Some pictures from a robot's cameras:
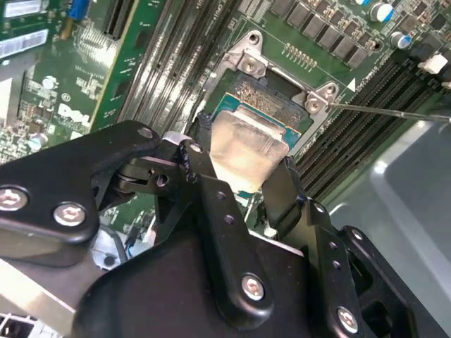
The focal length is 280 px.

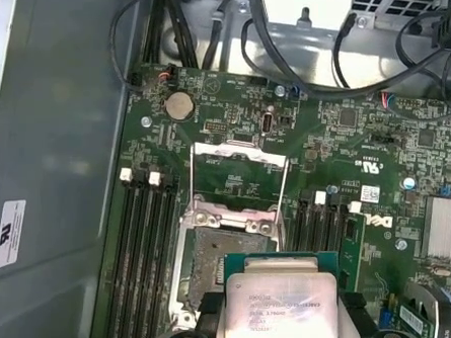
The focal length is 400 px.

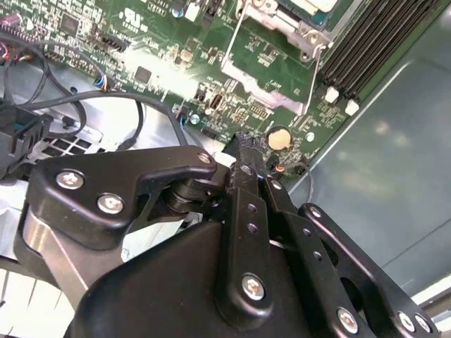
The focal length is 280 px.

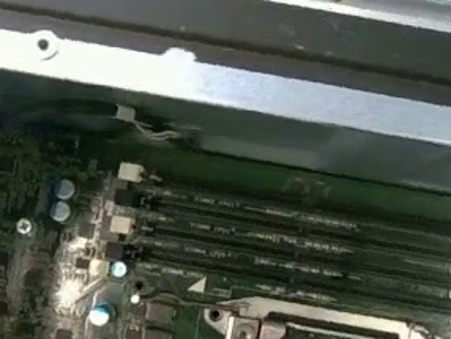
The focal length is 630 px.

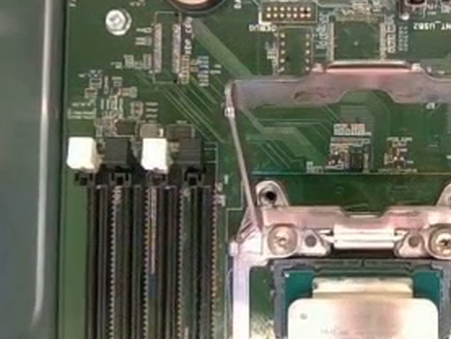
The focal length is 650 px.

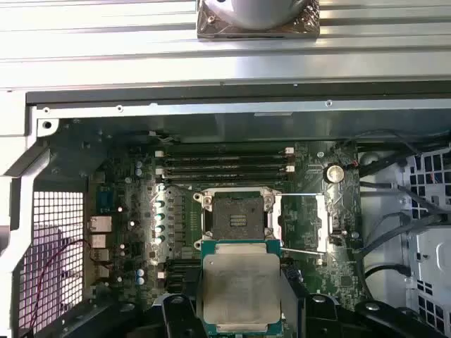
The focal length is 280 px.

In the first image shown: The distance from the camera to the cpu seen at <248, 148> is 145 mm.
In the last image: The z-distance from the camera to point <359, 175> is 336 mm.
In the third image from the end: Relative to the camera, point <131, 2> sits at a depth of 105 mm.
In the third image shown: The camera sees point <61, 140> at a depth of 239 mm.
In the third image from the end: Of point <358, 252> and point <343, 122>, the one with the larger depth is point <358, 252>.
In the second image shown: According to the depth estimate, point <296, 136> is 289 mm from the camera.
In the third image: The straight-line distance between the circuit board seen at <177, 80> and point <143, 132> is 65 mm.
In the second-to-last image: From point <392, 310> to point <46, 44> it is 126 mm.
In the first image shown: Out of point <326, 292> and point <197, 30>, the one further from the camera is point <197, 30>.
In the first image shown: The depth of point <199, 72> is 163 mm.
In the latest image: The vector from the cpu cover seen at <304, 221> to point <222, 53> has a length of 213 mm.
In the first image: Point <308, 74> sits 163 mm from the camera.
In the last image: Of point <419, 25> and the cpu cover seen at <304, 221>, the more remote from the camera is the cpu cover seen at <304, 221>.
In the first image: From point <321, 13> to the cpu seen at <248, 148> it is 80 mm.
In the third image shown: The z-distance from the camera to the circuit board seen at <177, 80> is 218 mm.
